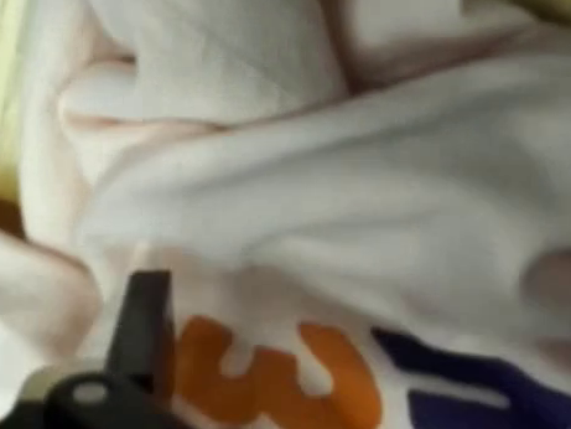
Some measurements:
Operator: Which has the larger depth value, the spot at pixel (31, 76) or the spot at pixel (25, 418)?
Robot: The spot at pixel (31, 76).
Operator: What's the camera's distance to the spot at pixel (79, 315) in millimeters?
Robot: 177 mm.
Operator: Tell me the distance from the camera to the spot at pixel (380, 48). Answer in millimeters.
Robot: 152 mm.
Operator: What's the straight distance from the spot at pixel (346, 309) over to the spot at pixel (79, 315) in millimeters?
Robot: 57 mm.
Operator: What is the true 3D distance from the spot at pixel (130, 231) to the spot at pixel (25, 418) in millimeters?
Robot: 47 mm.
